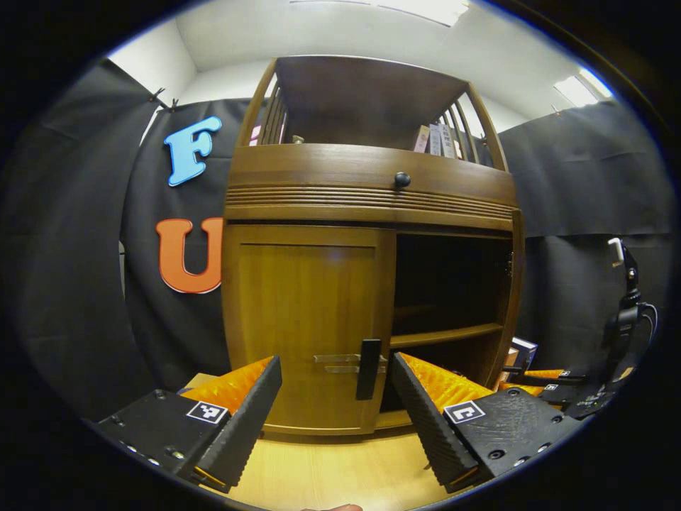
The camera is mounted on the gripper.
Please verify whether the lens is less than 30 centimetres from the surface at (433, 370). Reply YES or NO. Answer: YES
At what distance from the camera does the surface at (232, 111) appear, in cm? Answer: Estimated at 70.0 centimetres.
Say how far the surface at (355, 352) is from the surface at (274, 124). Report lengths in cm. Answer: The distance is about 67.8 centimetres.
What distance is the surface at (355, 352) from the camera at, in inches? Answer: Approximately 13.6 inches.
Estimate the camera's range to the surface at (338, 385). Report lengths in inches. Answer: Somewhere near 13.7 inches.
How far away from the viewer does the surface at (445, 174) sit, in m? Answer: About 0.351 metres.
